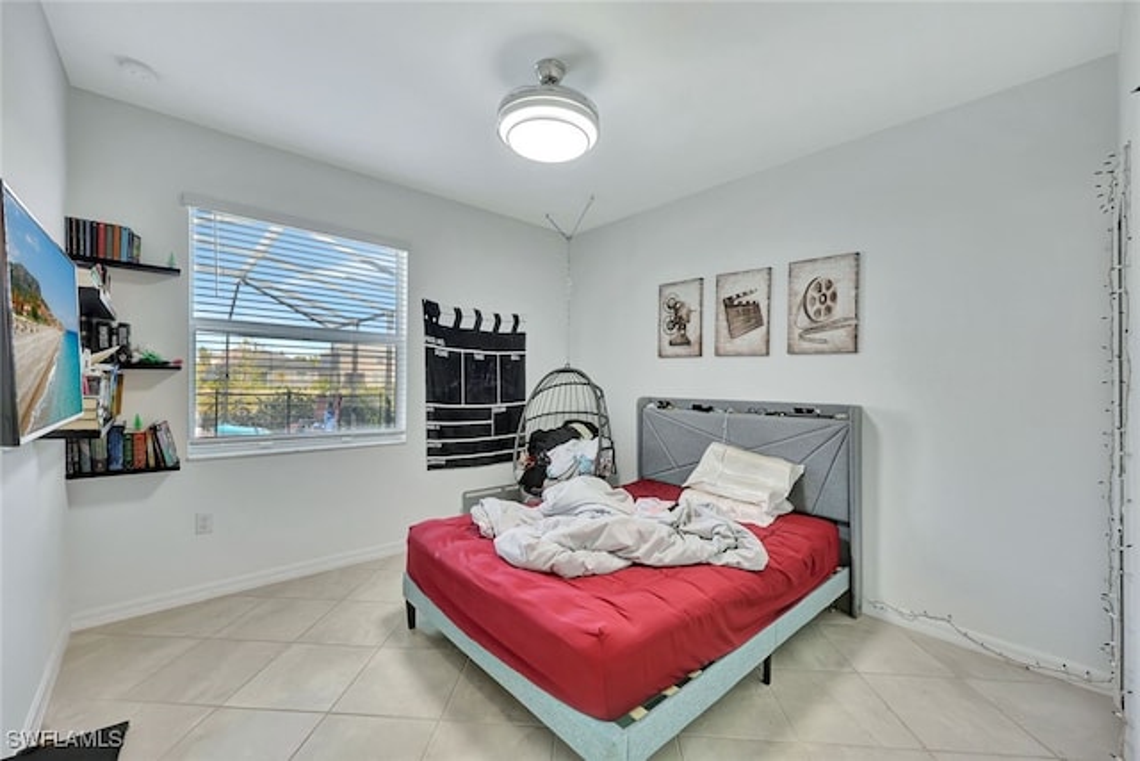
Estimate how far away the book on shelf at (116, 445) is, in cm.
237.7
